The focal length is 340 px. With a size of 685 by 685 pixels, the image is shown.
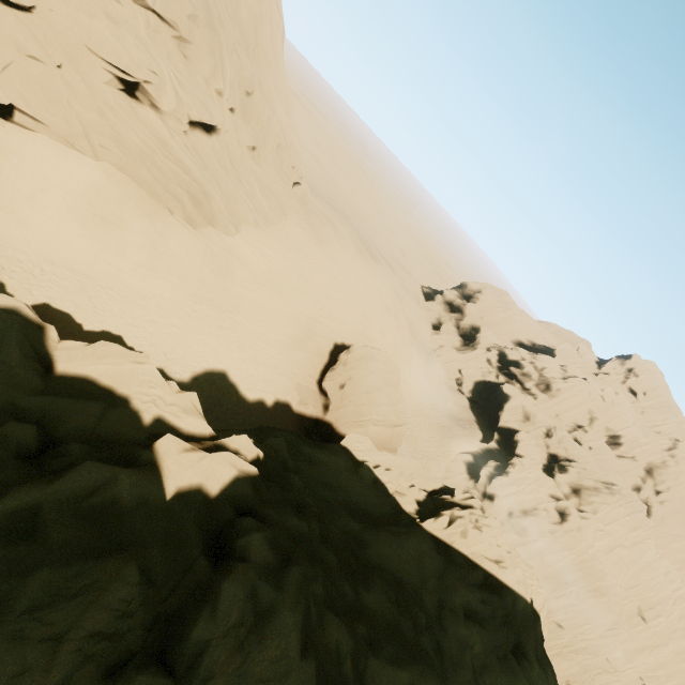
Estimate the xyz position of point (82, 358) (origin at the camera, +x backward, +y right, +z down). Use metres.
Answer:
(-7.62, -5.77, 0.35)

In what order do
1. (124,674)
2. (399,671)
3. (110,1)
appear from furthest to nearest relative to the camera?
(110,1) → (399,671) → (124,674)

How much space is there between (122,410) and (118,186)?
1958cm

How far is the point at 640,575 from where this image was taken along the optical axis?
38.0m

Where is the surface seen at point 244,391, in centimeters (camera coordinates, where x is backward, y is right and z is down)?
(-2419, -692, 344)

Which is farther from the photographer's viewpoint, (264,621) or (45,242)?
(45,242)

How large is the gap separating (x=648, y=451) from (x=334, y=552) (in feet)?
209

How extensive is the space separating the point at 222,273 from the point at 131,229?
665cm

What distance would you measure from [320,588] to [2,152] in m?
23.8

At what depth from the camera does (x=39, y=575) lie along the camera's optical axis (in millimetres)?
4117

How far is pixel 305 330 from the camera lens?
31.1m

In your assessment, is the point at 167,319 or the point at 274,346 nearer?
the point at 167,319

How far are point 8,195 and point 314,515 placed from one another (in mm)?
21547

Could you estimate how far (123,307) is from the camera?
2050 centimetres

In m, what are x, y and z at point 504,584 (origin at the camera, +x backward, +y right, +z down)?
(-14.70, 6.96, 10.41)

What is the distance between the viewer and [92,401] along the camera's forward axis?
686cm

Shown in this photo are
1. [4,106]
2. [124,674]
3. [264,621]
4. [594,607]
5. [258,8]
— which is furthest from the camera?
[594,607]

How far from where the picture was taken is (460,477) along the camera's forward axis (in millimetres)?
38562

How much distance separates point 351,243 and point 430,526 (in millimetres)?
39592

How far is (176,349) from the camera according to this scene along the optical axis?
21.8m

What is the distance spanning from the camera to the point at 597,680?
36.0 m

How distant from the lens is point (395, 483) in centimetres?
1795
